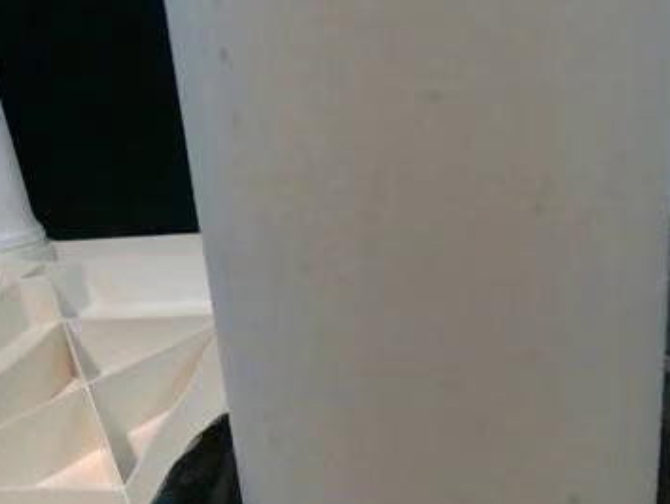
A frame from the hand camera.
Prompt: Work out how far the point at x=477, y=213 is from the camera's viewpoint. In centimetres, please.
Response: 5.2 centimetres

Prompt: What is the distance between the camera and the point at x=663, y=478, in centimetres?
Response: 6.1 centimetres

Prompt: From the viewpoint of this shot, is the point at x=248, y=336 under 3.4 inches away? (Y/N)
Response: Y

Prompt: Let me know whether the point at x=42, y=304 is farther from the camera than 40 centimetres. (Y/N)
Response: Y

